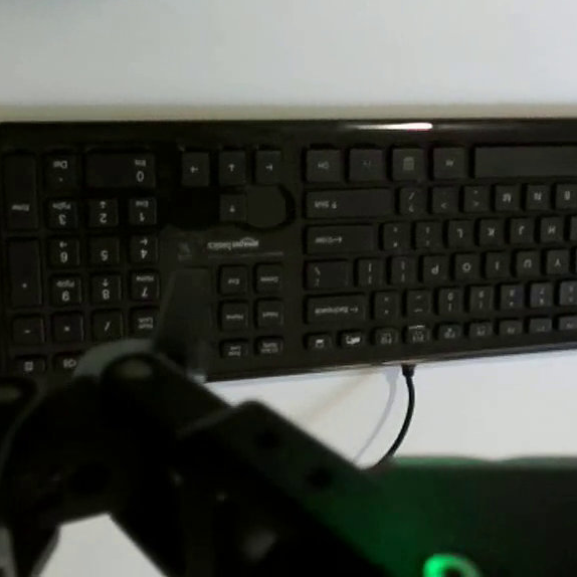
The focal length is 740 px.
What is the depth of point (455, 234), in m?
0.406
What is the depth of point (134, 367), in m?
0.114
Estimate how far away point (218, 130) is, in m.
0.373
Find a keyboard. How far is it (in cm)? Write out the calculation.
Pixel: (397, 241)
Opposite edges: (364, 121), (366, 364)
Size in the image = sqrt((366 - 364)^2 + (364 - 121)^2) = 243 px
Actual size ≈ 13.3 cm
Distance = focal length * actual size / size in the image = 740 * 13.3 / 243 = 40.5 cm
